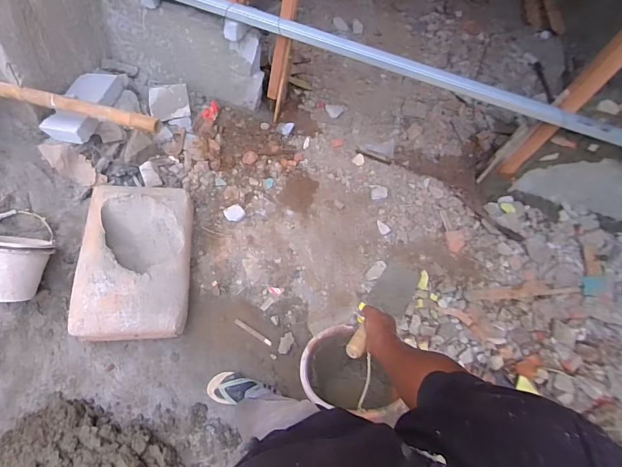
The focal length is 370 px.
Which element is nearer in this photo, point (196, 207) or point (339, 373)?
point (339, 373)

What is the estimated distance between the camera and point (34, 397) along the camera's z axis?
111.8cm

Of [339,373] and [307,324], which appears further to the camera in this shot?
[307,324]

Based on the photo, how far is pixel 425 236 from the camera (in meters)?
1.737

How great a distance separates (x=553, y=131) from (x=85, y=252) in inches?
77.96

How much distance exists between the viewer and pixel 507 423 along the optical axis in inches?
9.76

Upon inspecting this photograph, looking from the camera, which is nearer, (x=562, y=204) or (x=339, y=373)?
(x=339, y=373)

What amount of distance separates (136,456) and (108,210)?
86.1 cm

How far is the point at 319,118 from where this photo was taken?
2.031 metres

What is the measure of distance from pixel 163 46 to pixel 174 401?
5.187 feet

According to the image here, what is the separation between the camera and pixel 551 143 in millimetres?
1782

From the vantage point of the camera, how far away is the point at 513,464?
228 millimetres

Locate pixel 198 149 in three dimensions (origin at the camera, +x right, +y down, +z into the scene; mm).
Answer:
(-546, -408, 1730)

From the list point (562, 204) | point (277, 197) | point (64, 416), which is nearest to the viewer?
point (64, 416)

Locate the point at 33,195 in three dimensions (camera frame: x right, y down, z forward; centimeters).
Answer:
(-109.2, -14.9, 133.5)

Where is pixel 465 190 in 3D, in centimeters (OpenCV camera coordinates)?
(76.4, -21.6, 194.4)

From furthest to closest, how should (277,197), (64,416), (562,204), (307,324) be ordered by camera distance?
(562,204)
(277,197)
(307,324)
(64,416)

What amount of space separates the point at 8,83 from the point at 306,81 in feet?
4.740

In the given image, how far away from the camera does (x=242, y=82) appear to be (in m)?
1.786

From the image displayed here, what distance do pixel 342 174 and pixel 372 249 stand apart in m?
0.421

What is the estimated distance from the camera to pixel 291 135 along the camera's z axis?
1.879 m

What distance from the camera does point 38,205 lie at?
1.353m

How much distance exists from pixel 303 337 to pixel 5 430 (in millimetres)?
1013
